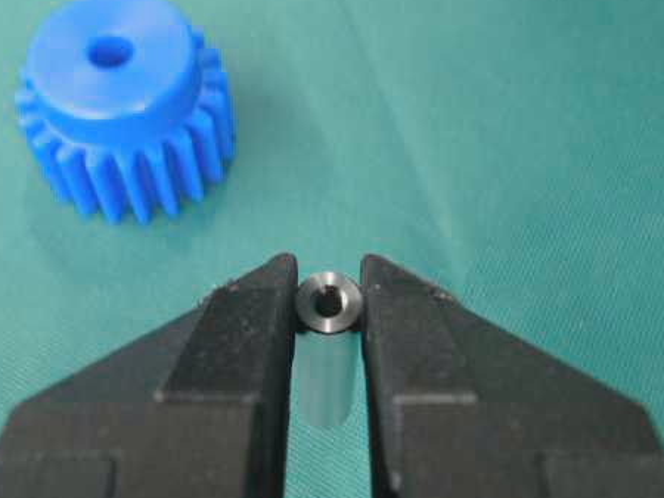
the shaft located at 329,302 depth beyond point 19,422 = 5.6 cm
the shaft located at 329,302 ↔ point 369,286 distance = 1.1 cm
point 245,466 / point 65,467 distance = 1.8 cm
camera-to-point 382,214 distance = 30.3 cm
larger camera distance point 77,205 or point 369,286 = point 77,205
point 657,92/point 245,466 farther from lens = point 657,92
depth at point 65,467 = 8.1 cm
Distance (point 657,92, point 77,205) = 19.7 cm
